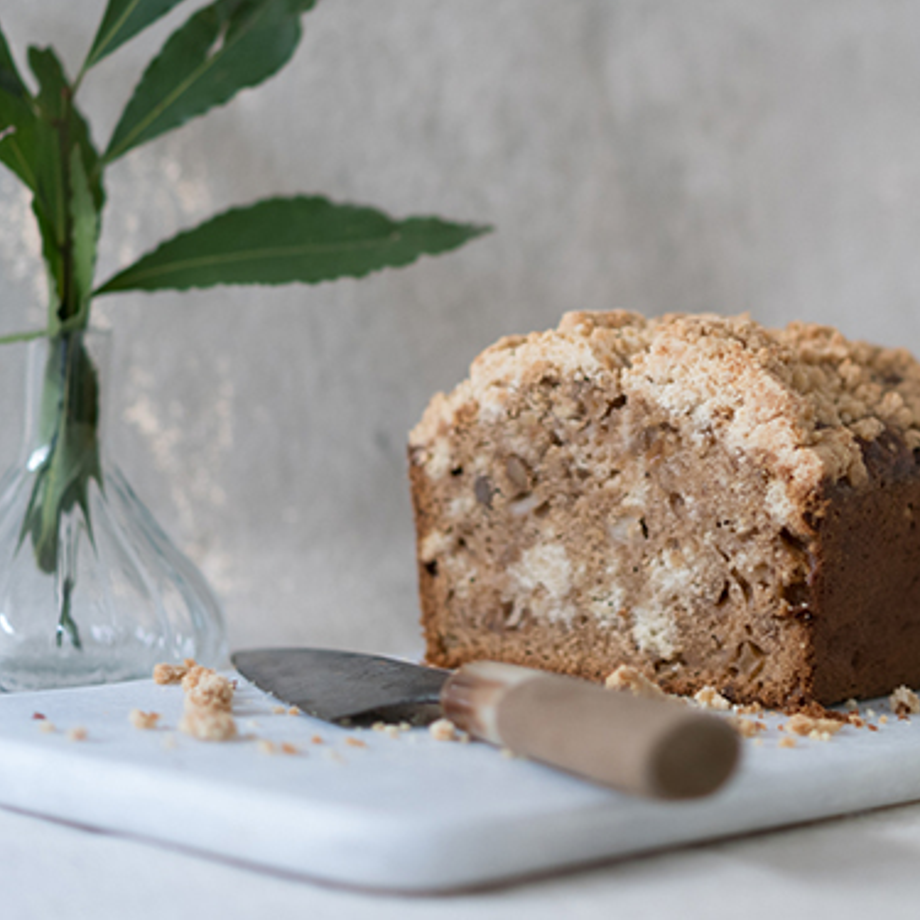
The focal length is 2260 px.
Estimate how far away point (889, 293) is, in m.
0.858
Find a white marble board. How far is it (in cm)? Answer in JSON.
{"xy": [491, 791], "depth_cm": 48.7}
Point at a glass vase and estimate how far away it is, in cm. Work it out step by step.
Pixel: (57, 560)
Edges: (20, 690), (109, 337)
Span in the image = √((109 - 20)² + (690 - 337)²) = 364 px
Real span ≈ 10.3 cm
Distance = focal length × real span / span in the image = 2260 × 10.3 / 364 = 64.0 cm
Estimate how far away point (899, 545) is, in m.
0.623
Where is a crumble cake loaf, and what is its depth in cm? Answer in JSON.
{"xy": [720, 513], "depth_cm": 59.6}
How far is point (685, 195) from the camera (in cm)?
85.7
